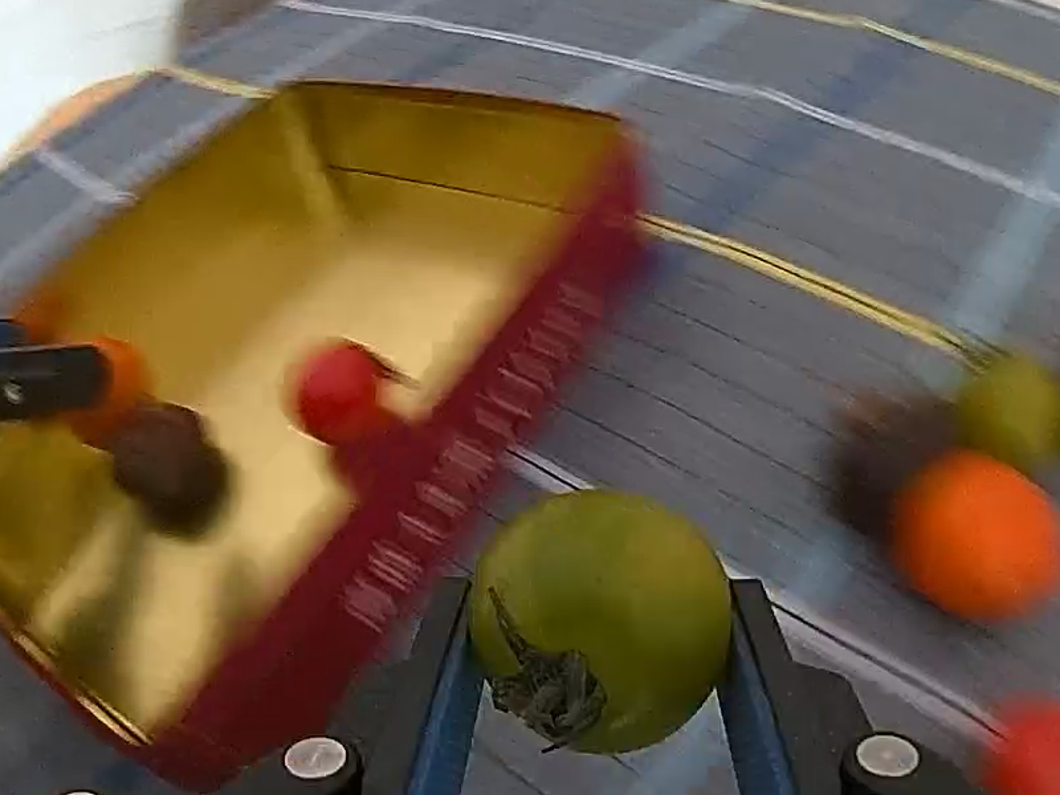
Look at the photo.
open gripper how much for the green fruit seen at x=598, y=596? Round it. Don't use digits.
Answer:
Three centimetres.
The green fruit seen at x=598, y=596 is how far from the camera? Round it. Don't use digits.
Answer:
Ten centimetres.
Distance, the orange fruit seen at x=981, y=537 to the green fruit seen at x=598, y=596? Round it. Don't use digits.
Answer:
Eleven centimetres.
